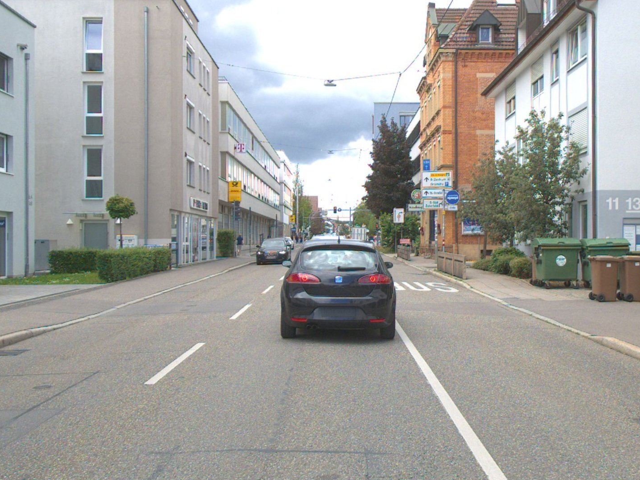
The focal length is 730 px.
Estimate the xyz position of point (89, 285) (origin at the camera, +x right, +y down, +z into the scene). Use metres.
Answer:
(-6.91, 1.31, 22.12)

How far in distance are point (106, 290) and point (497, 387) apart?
1539cm

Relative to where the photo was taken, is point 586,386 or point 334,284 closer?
point 586,386

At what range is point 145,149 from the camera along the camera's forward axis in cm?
3338

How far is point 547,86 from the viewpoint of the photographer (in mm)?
27430

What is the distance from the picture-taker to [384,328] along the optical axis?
10174 millimetres

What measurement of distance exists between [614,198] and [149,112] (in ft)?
68.4

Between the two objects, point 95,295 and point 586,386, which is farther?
point 95,295

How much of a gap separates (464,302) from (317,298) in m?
7.89

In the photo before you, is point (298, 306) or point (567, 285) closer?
point (298, 306)

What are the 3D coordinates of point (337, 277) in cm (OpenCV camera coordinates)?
(25, 50, 1009)

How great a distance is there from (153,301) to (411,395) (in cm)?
1255

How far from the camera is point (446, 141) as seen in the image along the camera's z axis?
136 feet

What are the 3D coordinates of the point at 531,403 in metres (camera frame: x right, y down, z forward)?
(2.00, 1.47, 6.76)

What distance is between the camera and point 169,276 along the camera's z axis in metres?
27.4

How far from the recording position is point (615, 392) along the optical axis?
7.25m

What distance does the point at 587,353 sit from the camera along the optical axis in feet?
32.2

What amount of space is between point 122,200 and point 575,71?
18347 mm

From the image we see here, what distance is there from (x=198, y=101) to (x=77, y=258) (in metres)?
13.7

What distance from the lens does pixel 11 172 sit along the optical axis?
27.3 meters

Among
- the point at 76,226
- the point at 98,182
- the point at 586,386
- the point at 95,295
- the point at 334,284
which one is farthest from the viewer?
the point at 98,182

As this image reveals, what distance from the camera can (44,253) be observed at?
100ft

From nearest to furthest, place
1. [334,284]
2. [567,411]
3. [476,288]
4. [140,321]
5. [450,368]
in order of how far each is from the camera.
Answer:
[567,411] → [450,368] → [334,284] → [140,321] → [476,288]
